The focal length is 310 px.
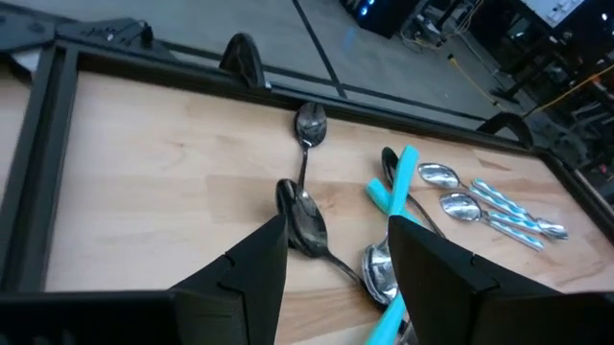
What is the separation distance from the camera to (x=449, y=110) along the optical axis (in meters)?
3.01

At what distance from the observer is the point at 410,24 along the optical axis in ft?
12.20

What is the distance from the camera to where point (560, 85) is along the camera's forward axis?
3924 millimetres

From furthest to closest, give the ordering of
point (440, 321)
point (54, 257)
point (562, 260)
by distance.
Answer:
point (562, 260) > point (54, 257) > point (440, 321)

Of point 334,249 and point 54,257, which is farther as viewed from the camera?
point 334,249

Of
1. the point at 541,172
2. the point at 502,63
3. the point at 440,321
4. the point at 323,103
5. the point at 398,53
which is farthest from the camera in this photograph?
the point at 502,63

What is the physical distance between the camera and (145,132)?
0.784 feet

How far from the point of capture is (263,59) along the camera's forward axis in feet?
6.45

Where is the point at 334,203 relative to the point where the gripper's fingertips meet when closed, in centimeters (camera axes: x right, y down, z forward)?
(1.3, 0.7, 18.4)

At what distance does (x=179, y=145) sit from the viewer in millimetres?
248

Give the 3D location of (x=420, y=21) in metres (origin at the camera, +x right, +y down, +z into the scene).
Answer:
(1.390, -1.941, 3.883)

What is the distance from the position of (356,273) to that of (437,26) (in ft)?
15.63

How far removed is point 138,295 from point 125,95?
10.36 inches

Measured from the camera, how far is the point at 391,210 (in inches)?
11.97

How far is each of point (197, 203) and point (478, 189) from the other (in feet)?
1.31

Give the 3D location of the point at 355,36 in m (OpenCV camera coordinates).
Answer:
(0.436, -1.339, 2.984)

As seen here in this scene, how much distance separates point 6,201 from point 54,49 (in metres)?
0.13

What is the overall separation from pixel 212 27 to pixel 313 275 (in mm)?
2045

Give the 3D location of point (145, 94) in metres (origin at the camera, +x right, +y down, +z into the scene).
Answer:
(-0.139, -0.069, 0.261)

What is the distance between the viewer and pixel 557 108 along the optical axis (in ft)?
13.26

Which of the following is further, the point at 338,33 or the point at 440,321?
the point at 338,33

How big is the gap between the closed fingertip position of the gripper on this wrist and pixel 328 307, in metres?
0.14

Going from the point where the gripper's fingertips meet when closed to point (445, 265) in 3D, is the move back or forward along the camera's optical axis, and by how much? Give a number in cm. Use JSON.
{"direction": "back", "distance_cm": 4.0}

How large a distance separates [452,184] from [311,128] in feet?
0.68

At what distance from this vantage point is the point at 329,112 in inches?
14.54

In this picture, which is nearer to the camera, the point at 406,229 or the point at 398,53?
the point at 406,229

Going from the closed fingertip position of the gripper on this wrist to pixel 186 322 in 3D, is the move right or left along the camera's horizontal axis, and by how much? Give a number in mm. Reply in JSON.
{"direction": "left", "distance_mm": 25}
